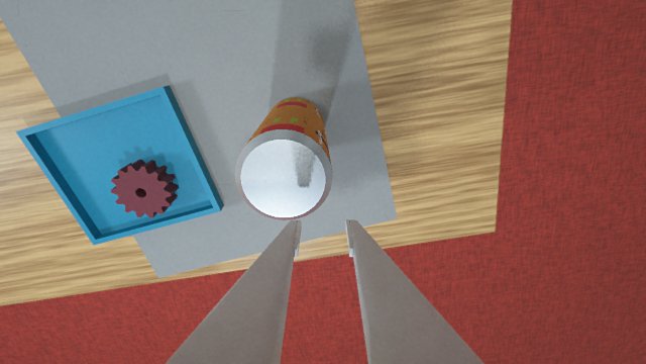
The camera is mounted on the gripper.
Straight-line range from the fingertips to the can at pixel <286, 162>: 37 millimetres.
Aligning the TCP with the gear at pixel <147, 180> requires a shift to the left.
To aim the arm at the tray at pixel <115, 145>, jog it 194 millimetres to the left and 2 millimetres up.
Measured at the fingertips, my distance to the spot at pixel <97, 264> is 321 millimetres.
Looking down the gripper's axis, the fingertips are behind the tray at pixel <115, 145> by 142 millimetres.
